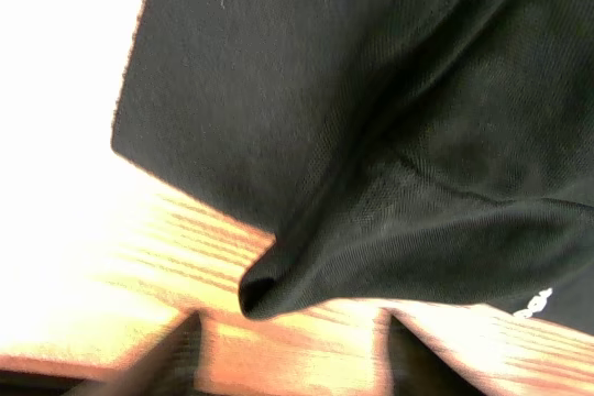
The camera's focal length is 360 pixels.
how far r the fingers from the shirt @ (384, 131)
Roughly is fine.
7 centimetres
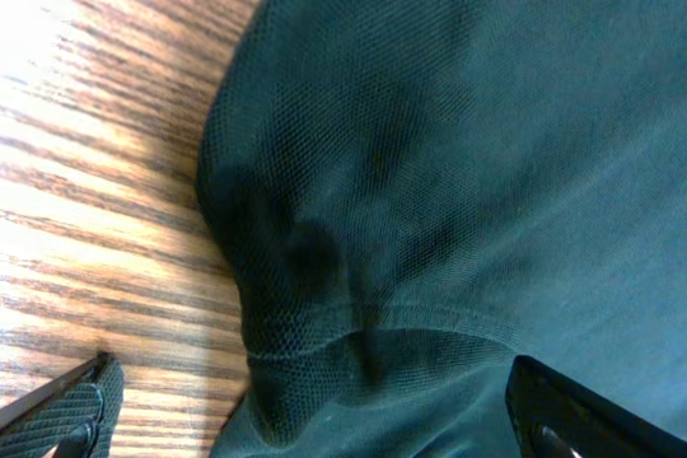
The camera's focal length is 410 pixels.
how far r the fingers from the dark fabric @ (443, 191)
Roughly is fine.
5 centimetres
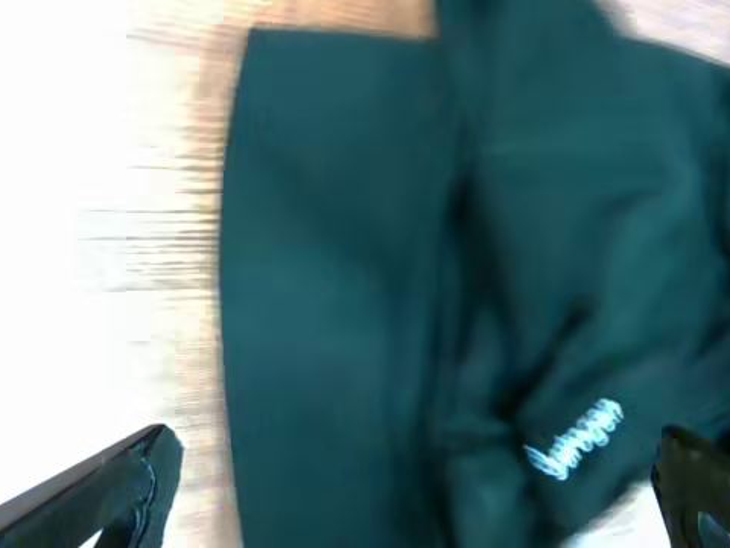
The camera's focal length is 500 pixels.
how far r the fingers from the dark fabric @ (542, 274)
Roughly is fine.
10 centimetres
